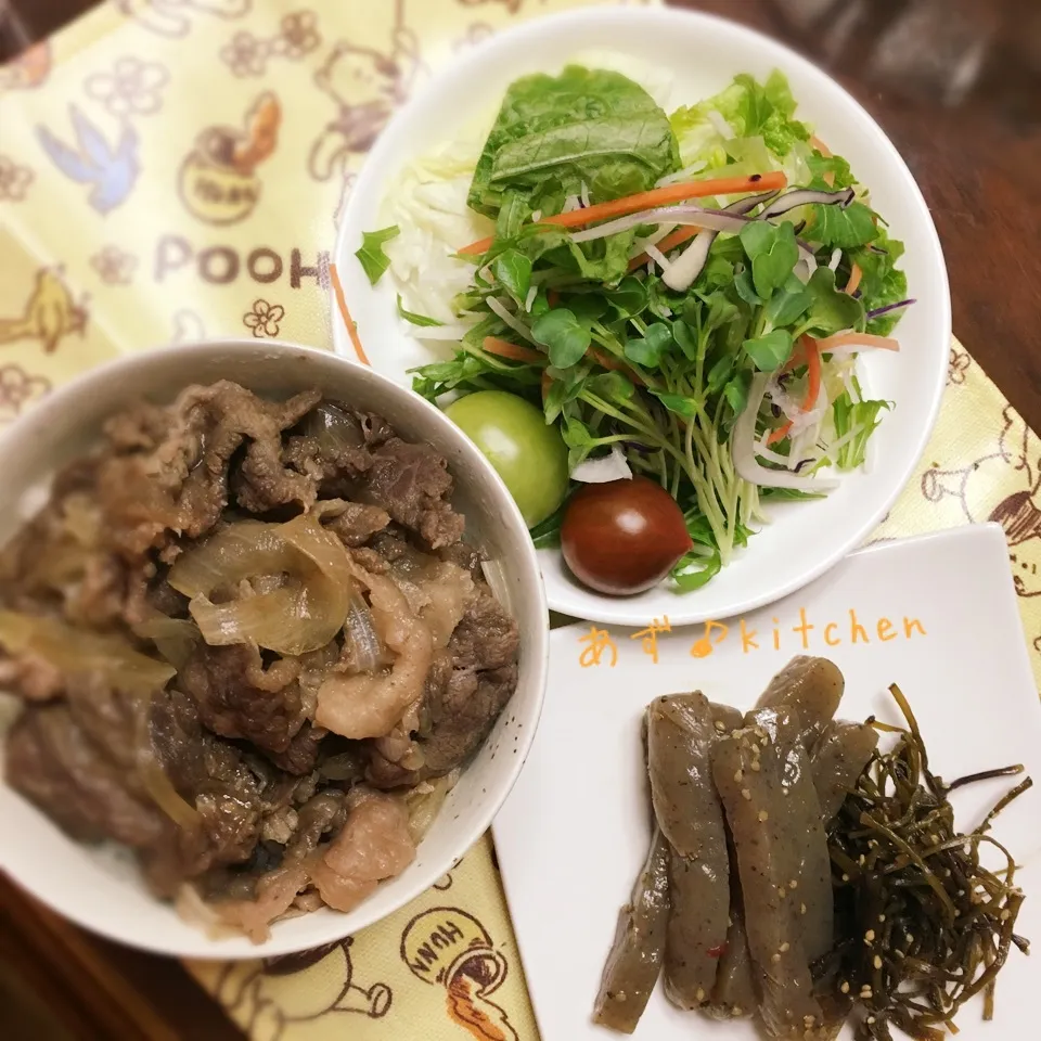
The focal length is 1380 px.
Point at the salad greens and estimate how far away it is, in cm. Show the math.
Position in the image: (653, 331)
Endpoints: (492, 127), (861, 461)
Size in the image = √((861 − 492)² + (461 − 127)²) = 498 px
Actual size ≈ 13.1 cm
Depth = focal length × actual size / size in the image = 1380 × 13.1 / 498 = 36.3 cm
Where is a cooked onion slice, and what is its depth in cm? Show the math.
Position in the image: (271, 607)
Endpoints: (169, 581), (356, 588)
Size in the image = √((356 − 169)² + (588 − 581)²) = 187 px
Actual size ≈ 3.9 cm
Depth = focal length × actual size / size in the image = 1380 × 3.9 / 187 = 28.8 cm
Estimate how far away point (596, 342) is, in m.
0.359
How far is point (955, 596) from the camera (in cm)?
38.7
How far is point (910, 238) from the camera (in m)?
0.378
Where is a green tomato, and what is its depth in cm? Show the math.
Position in the image: (516, 448)
Endpoints: (475, 394), (558, 504)
Size in the image = √((558 − 475)² + (504 − 394)²) = 138 px
Actual size ≈ 3.6 cm
Depth = focal length × actual size / size in the image = 1380 × 3.6 / 138 = 36.0 cm
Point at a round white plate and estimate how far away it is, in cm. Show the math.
Position in the image: (693, 81)
Endpoints: (493, 38), (884, 515)
Size in the image = √((884 − 493)² + (515 − 38)²) = 617 px
Actual size ≈ 16.8 cm
Depth = focal length × actual size / size in the image = 1380 × 16.8 / 617 = 37.6 cm
